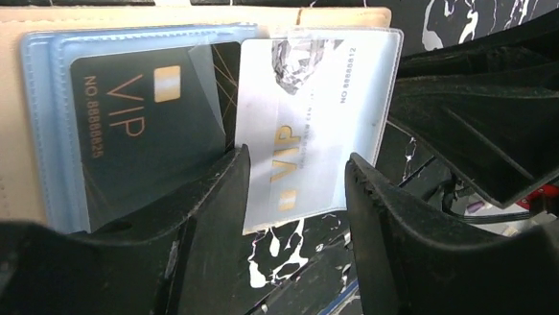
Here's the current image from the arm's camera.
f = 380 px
Q1. Seen from the camera, does reaching the dark VIP card at (156, 109) from its right put the hand between the pale VIP card at (310, 109) and the dark VIP card at (156, 109)?
A1. Yes.

Q2. Which edge of the photo, left or right, is the dark VIP card at (156, 109) nearer to?
A2. Left.

